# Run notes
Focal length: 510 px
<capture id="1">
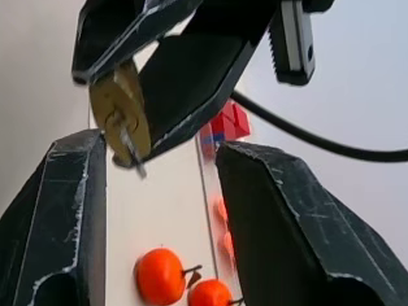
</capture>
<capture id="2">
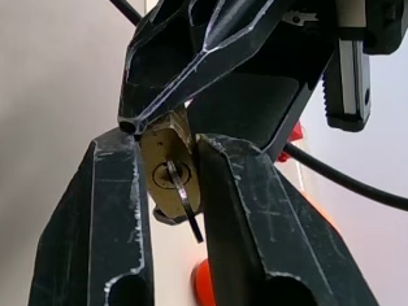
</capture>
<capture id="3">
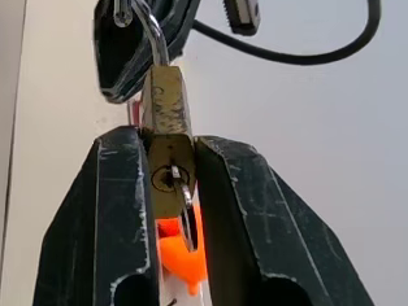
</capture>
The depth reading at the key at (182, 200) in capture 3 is 10.5 centimeters.
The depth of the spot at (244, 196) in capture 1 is 8.8 centimeters.
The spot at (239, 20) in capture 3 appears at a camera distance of 21.4 centimeters.
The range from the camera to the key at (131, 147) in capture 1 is 10.4 centimeters.
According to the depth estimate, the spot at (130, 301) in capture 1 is 34.5 centimeters from the camera.
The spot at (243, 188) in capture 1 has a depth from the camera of 8.8 centimeters.
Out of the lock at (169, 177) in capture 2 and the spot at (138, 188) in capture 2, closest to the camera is the spot at (138, 188) in capture 2.
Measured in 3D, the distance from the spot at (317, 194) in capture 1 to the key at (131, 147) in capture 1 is 4.2 centimeters.
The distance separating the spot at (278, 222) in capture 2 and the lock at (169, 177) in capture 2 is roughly 3.5 centimeters.
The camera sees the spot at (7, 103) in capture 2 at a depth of 23.0 centimeters.
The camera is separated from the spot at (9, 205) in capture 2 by 21.5 centimeters.
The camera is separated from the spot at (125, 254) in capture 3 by 6.4 centimeters.
